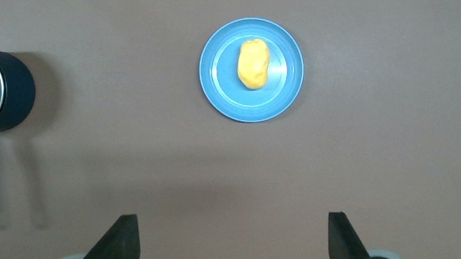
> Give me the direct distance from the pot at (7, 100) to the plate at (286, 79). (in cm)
Somewhere around 51.0 cm.
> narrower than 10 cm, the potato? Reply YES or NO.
YES
